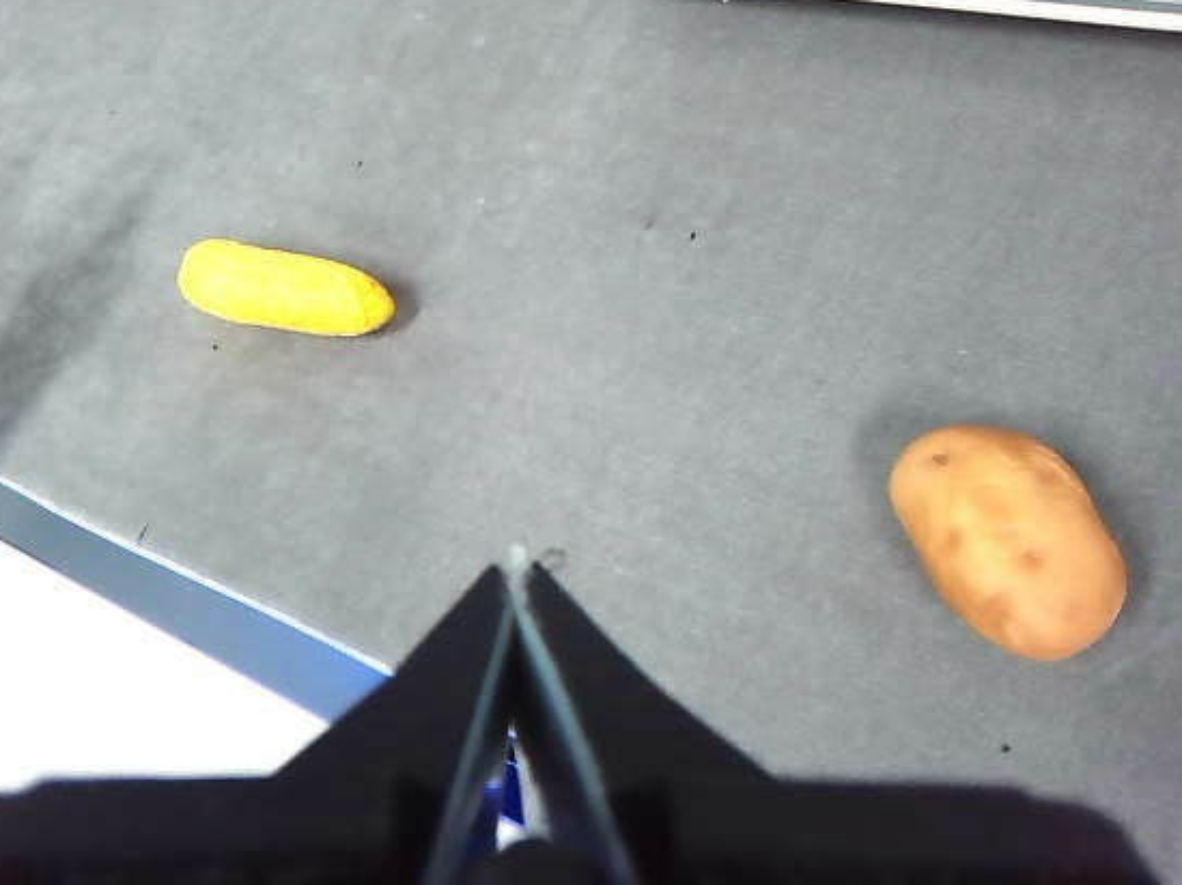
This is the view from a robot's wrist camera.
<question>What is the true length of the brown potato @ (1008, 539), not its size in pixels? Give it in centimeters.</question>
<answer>about 8.9 cm</answer>
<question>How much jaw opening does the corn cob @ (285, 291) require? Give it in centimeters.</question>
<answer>about 4.3 cm</answer>
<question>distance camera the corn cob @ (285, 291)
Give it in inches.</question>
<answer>about 20.1 in</answer>
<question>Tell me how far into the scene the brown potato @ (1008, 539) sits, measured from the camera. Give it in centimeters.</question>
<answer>about 33.6 cm</answer>
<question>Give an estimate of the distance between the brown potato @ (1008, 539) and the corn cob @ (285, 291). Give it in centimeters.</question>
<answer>about 35.6 cm</answer>
